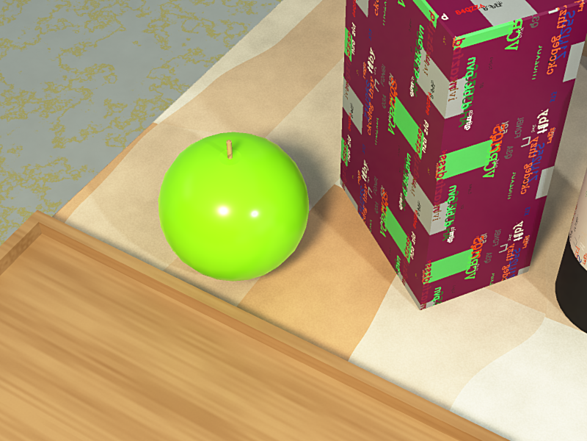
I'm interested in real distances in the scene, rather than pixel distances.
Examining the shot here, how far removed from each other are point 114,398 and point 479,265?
185 mm

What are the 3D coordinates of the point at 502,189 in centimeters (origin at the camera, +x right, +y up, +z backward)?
(9.4, 1.4, -48.3)

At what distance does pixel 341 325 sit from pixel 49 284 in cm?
14.8

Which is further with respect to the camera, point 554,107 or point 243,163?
point 243,163

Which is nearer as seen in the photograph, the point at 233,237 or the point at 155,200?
the point at 233,237

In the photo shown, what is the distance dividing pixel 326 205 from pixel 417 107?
0.437 feet

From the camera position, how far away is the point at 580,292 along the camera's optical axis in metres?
0.506

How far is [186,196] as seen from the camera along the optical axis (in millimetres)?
500

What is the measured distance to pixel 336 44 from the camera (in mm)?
666

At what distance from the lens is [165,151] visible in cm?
60.4

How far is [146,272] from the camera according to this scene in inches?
20.90

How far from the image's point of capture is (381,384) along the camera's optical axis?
48.6 cm

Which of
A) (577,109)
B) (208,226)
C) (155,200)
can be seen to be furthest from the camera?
(577,109)

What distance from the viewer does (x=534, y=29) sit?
415 mm

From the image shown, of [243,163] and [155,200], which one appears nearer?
[243,163]

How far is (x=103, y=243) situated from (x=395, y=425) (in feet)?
0.574

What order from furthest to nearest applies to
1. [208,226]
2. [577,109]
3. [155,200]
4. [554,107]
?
[577,109] > [155,200] > [208,226] > [554,107]

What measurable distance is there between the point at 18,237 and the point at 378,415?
20.5 cm

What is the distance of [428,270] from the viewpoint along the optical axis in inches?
19.88

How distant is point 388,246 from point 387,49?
116 millimetres

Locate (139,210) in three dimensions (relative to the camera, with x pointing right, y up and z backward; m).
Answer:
(-0.083, 0.005, -0.575)

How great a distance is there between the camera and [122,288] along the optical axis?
1.758 feet

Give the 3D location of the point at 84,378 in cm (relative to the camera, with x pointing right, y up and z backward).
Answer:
(-9.8, -7.4, -50.0)
